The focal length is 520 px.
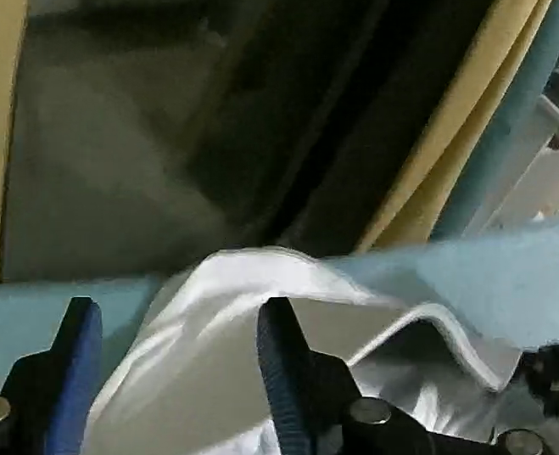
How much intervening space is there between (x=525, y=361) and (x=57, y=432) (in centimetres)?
32.5

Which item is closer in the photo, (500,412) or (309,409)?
(309,409)

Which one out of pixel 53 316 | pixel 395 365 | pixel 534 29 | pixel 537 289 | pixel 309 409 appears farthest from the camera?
pixel 534 29

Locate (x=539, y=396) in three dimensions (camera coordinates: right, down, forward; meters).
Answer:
(0.170, 0.110, 0.293)

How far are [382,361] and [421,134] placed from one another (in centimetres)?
80.8

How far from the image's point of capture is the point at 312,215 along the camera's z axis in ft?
4.31

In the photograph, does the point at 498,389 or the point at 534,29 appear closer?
the point at 498,389

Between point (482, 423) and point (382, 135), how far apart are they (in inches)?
34.11

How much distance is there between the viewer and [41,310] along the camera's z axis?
247mm

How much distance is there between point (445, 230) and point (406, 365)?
95.8 cm

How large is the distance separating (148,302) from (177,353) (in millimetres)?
40

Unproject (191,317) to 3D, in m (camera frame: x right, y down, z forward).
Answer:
(-0.046, 0.049, 0.274)

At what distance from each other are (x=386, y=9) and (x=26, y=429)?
107.9 centimetres

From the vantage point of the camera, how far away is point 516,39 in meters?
0.87

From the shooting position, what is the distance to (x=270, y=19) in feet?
3.73

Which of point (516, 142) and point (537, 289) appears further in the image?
point (516, 142)

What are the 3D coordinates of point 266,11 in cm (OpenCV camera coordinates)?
(-1.8, -49.5, 113.1)

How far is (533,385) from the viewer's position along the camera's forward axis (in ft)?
0.99

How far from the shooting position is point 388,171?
44.15 inches

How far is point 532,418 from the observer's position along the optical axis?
0.31 meters

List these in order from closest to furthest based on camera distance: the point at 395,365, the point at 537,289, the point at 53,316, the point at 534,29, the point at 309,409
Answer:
1. the point at 309,409
2. the point at 53,316
3. the point at 395,365
4. the point at 537,289
5. the point at 534,29

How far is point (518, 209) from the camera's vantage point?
4.270ft

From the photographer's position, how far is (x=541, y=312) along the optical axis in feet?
1.42
